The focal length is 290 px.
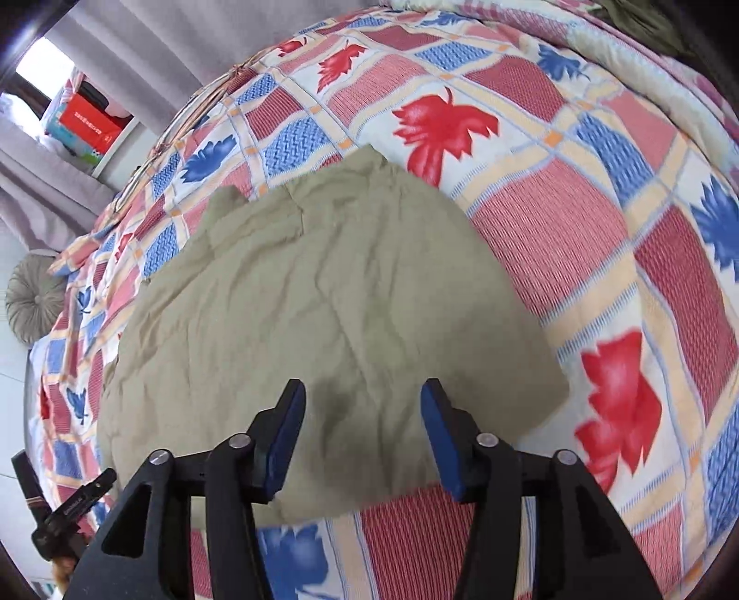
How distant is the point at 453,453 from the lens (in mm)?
73

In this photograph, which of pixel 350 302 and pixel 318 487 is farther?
pixel 350 302

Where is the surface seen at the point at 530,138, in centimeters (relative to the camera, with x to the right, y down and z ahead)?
(15.1, -16.0, 18.4)

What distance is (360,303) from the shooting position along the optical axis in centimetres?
16.2

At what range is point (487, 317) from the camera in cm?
14.1

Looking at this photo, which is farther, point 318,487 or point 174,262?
point 174,262

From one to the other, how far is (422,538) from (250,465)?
0.153 meters

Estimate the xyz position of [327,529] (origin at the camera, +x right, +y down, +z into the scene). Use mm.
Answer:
(-26, 164, 174)

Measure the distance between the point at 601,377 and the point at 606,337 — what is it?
24 mm

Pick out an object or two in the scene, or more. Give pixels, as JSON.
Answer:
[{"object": "red box", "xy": [90, 123]}]

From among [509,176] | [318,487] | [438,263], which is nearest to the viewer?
[318,487]

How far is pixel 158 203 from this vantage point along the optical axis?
39.6cm

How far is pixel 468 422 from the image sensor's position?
87 millimetres

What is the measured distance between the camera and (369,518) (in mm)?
167

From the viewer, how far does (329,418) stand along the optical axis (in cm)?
14.0

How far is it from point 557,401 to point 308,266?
167mm

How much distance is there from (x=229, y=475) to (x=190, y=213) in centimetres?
45.7

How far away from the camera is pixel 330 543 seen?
0.168 m
